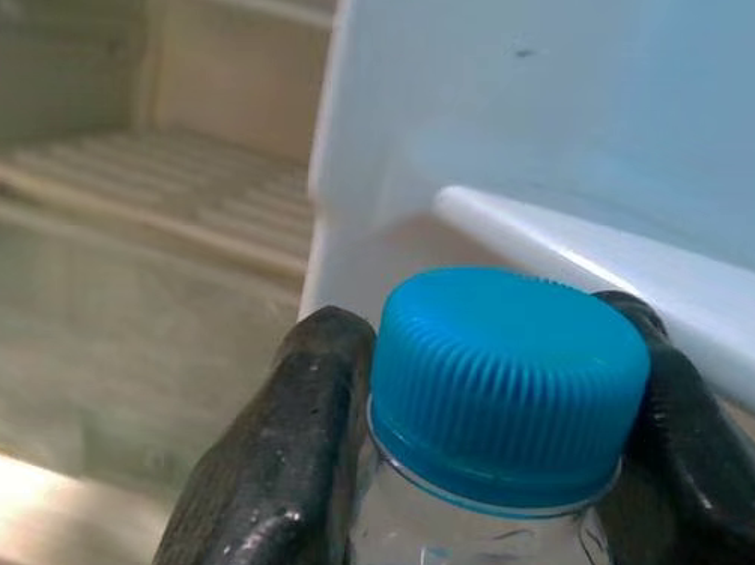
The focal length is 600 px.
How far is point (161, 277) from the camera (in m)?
0.415
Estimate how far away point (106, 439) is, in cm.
47.8
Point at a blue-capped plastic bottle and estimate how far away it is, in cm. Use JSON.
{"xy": [510, 376], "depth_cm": 5.9}
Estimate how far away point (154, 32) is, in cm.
58.3
